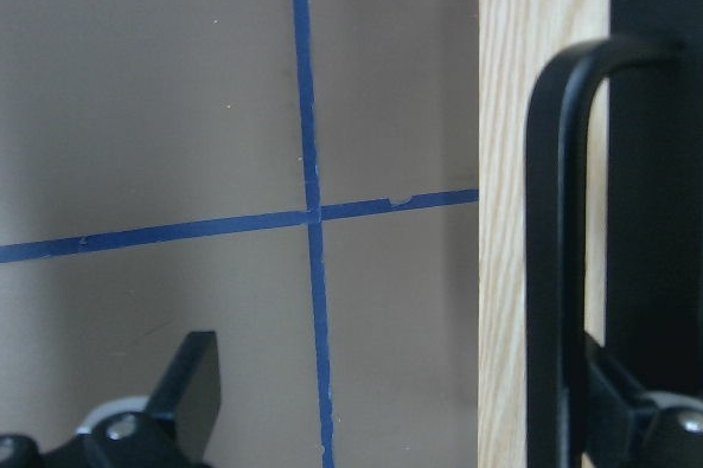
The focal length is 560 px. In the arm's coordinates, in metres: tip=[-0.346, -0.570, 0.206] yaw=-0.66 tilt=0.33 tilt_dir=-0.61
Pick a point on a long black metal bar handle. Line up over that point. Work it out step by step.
Long black metal bar handle: pixel (569, 79)
Spot straight below the gripper: (265, 217)
Gap right in the picture: about 0.026 m
Gap up in the picture: about 0.072 m
Picture right, in the arm's axes = (cos(yaw), sin(yaw)) = (cos(-0.66), sin(-0.66)) = (0.790, -0.613)
Picture up, in the arm's axes = (-sin(yaw), cos(yaw)) = (0.613, 0.790)
Move = gap right * picture right + gap up * picture up = 0.026 * (0.790, -0.613) + 0.072 * (0.613, 0.790) = (0.065, 0.041) m
New position = tip + move = (-0.346, -0.570) + (0.065, 0.041) = (-0.281, -0.529) m
Length of the move = sqrt(0.065^2 + 0.041^2) = 0.077 m
Lined up to begin with (within 0.02 m)? 0.077 >= 0.02, so no
